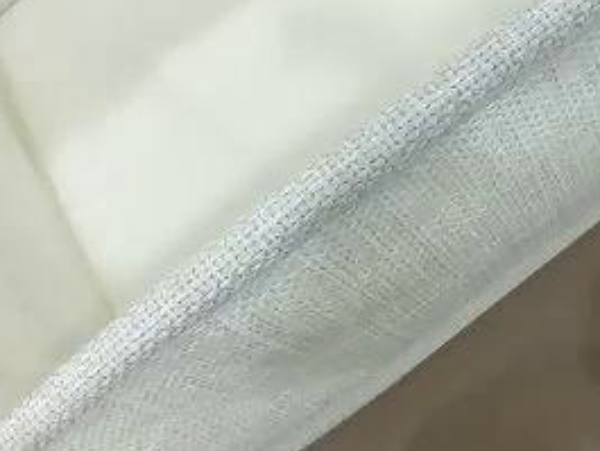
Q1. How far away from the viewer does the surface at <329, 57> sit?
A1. 26.5 cm

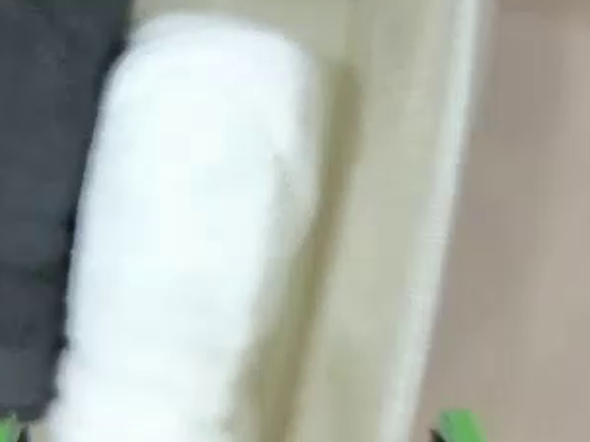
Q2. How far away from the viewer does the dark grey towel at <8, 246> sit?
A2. 23.2 cm

